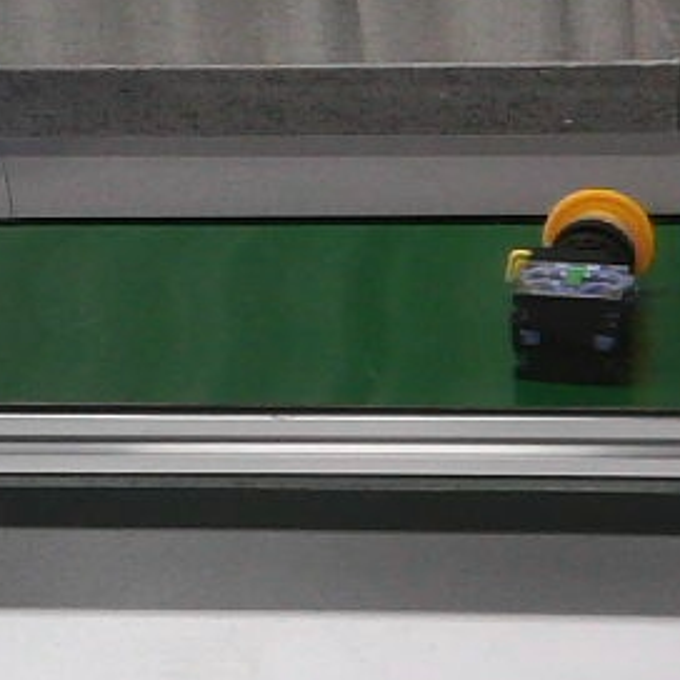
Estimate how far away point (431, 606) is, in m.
0.38
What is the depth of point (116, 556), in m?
0.41
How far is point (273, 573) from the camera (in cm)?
39.9
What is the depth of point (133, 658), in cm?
36.2
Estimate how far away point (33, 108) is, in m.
0.67
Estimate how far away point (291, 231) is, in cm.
48.4
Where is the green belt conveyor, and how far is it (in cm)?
(371, 351), 39.1 cm
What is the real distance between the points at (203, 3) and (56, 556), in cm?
98.1
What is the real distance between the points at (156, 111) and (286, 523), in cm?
32.0
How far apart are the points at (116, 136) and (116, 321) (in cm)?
30.1
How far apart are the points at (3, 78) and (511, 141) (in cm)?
27.5
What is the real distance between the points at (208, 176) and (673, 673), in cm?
44.2
